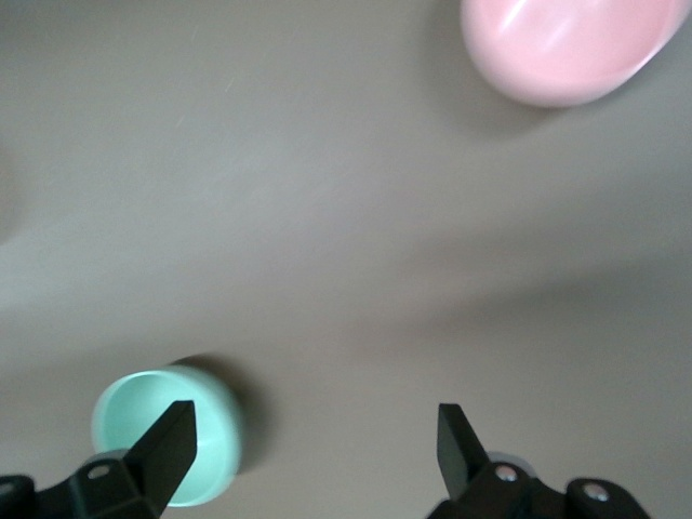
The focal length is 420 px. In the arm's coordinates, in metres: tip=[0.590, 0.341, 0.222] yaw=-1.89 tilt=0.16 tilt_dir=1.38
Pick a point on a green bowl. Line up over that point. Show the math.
Green bowl: pixel (214, 446)
Going straight down, the gripper lands at: (374, 293)
Error right in the image ≈ -0.151 m
Error up in the image ≈ -0.147 m
Image right, in the arm's axes = (cos(yaw), sin(yaw)) = (cos(-1.89), sin(-1.89)) = (-0.314, -0.949)
Image up, in the arm's axes = (-sin(yaw), cos(yaw)) = (0.949, -0.314)
Move = error right × image right + error up × image up = -0.151 × (-0.314, -0.949) + (-0.147) × (0.949, -0.314) = (-0.092, 0.189) m
New position = tip + move = (0.590, 0.341) + (-0.092, 0.189) = (0.498, 0.530) m
Length of the move = √((-0.092)² + 0.189²) = 0.210 m
Lined up before moving (within 0.02 m)? 0.210 ≥ 0.02, so no
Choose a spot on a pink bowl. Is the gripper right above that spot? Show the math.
Pink bowl: pixel (568, 45)
Going straight down, the gripper lands at: (374, 293)
Error right in the image ≈ 0.153 m
Error up in the image ≈ 0.201 m
Image right, in the arm's axes = (cos(yaw), sin(yaw)) = (cos(-1.89), sin(-1.89)) = (-0.314, -0.949)
Image up, in the arm's axes = (-sin(yaw), cos(yaw)) = (0.949, -0.314)
Move = error right × image right + error up × image up = 0.153 × (-0.314, -0.949) + 0.201 × (0.949, -0.314) = (0.143, -0.208) m
New position = tip + move = (0.590, 0.341) + (0.143, -0.208) = (0.733, 0.133) m
Length of the move = √(0.143² + (-0.208)²) = 0.252 m
Lined up (within 0.02 m)? 0.252 ≥ 0.02, so no
